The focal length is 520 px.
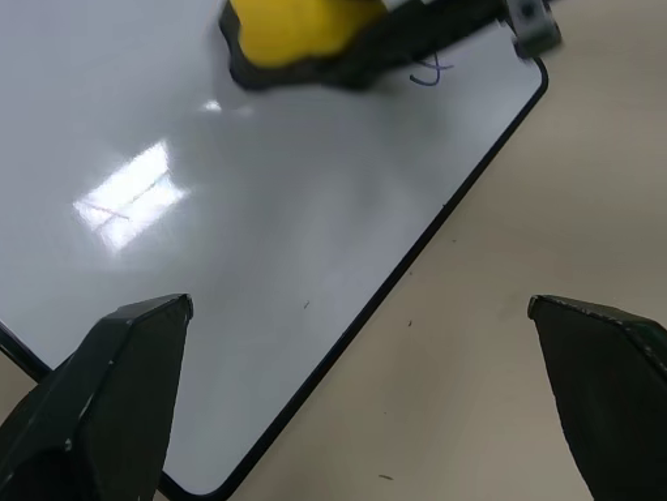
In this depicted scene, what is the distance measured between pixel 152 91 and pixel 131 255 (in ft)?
0.19

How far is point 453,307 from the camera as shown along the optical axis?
0.686 feet

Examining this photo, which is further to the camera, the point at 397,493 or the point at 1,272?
the point at 397,493

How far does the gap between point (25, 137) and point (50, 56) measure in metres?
0.03

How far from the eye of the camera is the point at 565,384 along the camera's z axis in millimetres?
93

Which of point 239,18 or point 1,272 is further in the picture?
point 239,18

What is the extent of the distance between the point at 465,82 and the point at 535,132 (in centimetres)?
4.8

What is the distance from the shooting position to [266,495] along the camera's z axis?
16.6cm

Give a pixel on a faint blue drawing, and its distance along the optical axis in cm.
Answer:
(432, 75), 24.5 cm

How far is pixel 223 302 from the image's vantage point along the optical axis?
0.17 m

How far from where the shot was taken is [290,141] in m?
0.20

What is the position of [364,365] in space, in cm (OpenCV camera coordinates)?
(1.2, 4.4, 19.2)

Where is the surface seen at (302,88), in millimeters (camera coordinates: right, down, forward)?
(-13, -65, 207)

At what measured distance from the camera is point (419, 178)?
0.23m

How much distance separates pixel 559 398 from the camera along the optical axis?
9.5 centimetres

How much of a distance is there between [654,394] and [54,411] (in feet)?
0.26

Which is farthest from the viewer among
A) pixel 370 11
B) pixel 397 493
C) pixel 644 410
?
pixel 370 11

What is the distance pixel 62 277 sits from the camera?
15.0 cm
